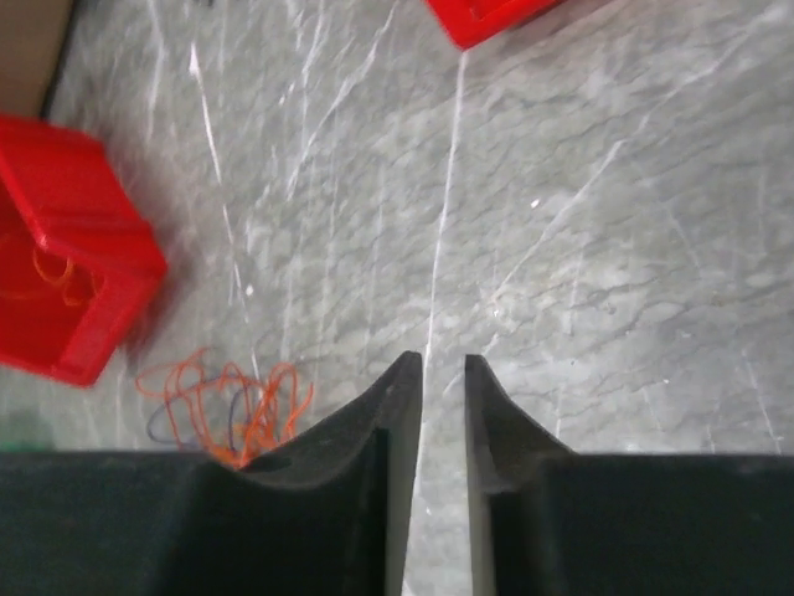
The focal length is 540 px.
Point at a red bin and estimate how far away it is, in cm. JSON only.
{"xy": [40, 211], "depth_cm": 33.1}
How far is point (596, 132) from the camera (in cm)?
24.0
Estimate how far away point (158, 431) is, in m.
0.410
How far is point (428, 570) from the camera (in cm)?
29.5
